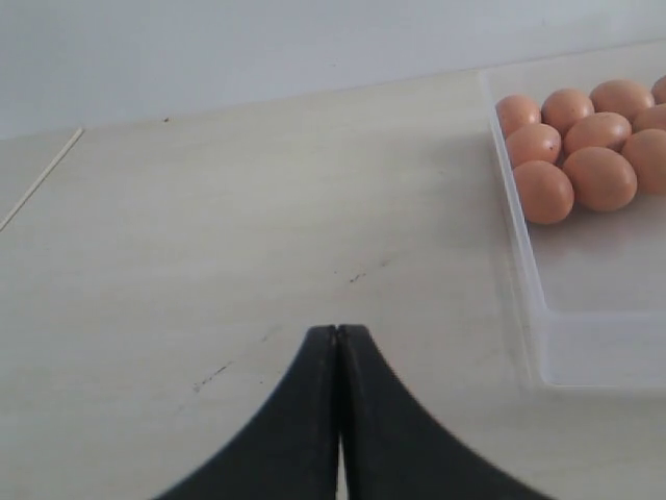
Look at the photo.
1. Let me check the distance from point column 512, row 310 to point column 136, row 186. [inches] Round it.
Approximately 15 in.
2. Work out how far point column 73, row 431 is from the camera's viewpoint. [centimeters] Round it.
Looks like 30 cm.
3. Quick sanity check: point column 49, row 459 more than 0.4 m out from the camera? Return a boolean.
False
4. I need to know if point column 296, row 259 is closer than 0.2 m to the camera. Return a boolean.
False
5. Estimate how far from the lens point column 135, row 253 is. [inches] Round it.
That's 17 in.
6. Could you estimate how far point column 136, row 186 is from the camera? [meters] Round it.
About 0.54 m from the camera.
